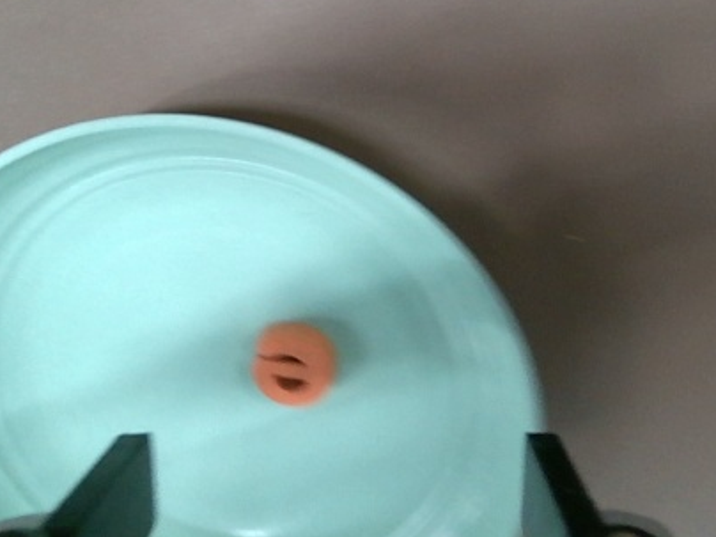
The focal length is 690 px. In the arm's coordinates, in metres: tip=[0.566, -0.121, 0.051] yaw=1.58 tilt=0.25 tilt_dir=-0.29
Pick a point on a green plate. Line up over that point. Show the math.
Green plate: at (25, 295)
Spot straight below the gripper: (360, 346)
Offset right in the image ~ -0.104 m
Offset up in the image ~ 0.016 m
Image right, in the arm's axes = (cos(yaw), sin(yaw)) = (cos(1.58), sin(1.58)) = (-0.009, 1.000)
Image up, in the arm's axes = (-sin(yaw), cos(yaw)) = (-1.000, -0.009)
Move = offset right * image right + offset up * image up = -0.104 * (-0.009, 1.000) + 0.016 * (-1.000, -0.009) = (-0.015, -0.104) m
Target = tip + move = (0.566, -0.121) + (-0.015, -0.104) = (0.551, -0.225) m
Length of the move = sqrt((-0.015)**2 + (-0.104)**2) = 0.105 m
Lined up before moving (within 0.02 m)? 0.105 >= 0.02, so no
